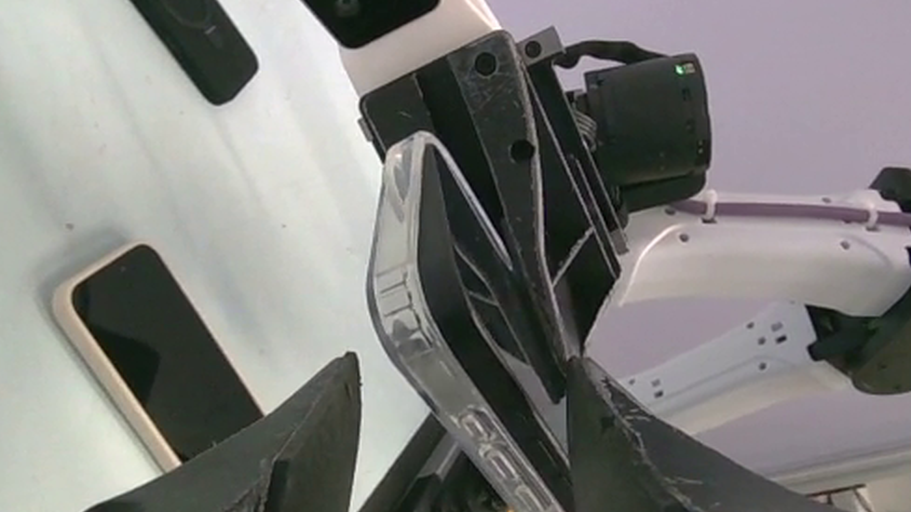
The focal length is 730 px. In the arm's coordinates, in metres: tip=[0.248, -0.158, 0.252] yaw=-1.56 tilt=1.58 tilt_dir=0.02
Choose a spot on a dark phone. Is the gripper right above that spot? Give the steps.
Dark phone: pixel (459, 309)
Spot straight below the gripper: (459, 371)
Error right in the picture ≈ -0.009 m
Error up in the picture ≈ 0.008 m
Picture right, in the arm's axes = (cos(yaw), sin(yaw)) = (cos(-1.56), sin(-1.56)) = (0.011, -1.000)
Picture up, in the arm's axes = (-sin(yaw), cos(yaw)) = (1.000, 0.011)
Move = error right × picture right + error up × picture up = -0.009 × (0.011, -1.000) + 0.008 × (1.000, 0.011) = (0.008, 0.009) m
New position = tip + move = (0.248, -0.158) + (0.008, 0.009) = (0.256, -0.149) m
Distance to move = √(0.008² + 0.009²) = 0.012 m
Lined up (within 0.02 m)? 0.012 < 0.02, so yes
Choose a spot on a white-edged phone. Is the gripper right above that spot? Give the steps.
White-edged phone: pixel (155, 352)
Spot straight below the gripper: (459, 371)
Error right in the picture ≈ 0.083 m, ignoring height (the point only appears left of the landing spot because of the viewpoint)
Error up in the picture ≈ 0.139 m
Picture right, in the arm's axes = (cos(yaw), sin(yaw)) = (cos(-1.56), sin(-1.56)) = (0.011, -1.000)
Picture up, in the arm's axes = (-sin(yaw), cos(yaw)) = (1.000, 0.011)
Move = error right × picture right + error up × picture up = 0.083 × (0.011, -1.000) + 0.139 × (1.000, 0.011) = (0.140, -0.081) m
New position = tip + move = (0.248, -0.158) + (0.140, -0.081) = (0.388, -0.239) m
Distance to move = √(0.140² + (-0.081)²) = 0.162 m
Lined up (within 0.02 m)? 0.162 ≥ 0.02, so no
